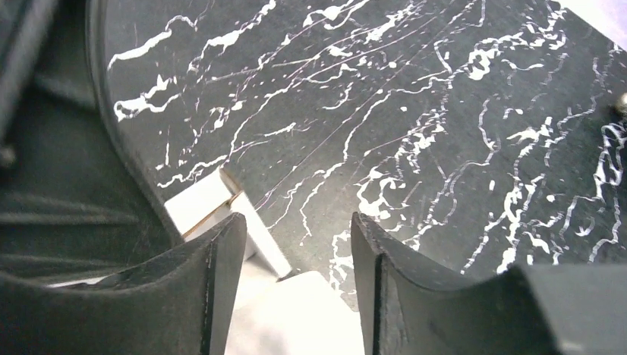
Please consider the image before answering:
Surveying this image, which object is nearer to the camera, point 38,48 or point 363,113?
point 38,48

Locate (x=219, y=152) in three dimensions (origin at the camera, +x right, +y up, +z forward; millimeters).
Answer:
(-71, 19, 250)

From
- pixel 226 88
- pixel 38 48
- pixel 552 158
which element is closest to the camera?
pixel 38 48

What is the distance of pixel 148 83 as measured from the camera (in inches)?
10.21

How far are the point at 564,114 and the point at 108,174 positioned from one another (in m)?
0.404

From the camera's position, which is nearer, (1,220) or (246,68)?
(1,220)

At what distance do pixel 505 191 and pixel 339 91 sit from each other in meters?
0.170

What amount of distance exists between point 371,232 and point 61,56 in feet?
0.337

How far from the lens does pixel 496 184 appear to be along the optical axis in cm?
28.8

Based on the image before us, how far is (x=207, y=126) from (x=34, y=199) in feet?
0.536

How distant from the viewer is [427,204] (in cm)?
26.8

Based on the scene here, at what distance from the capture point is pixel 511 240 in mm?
270

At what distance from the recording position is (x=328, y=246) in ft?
0.786

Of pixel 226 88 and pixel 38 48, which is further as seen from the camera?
pixel 226 88

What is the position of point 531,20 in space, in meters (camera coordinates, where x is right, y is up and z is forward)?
(0.255, 0.183, 0.382)

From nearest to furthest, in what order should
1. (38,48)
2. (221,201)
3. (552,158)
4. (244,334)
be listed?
(38,48) → (221,201) → (244,334) → (552,158)

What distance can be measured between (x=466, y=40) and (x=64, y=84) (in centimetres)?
36.7

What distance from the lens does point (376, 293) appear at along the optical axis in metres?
0.099

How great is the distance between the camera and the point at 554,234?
0.281 m

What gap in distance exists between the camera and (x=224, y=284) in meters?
0.115

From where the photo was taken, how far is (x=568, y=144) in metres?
0.322

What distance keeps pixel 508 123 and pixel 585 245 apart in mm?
127

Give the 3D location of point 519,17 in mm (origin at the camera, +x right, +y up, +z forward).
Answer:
(239, 186, 379)
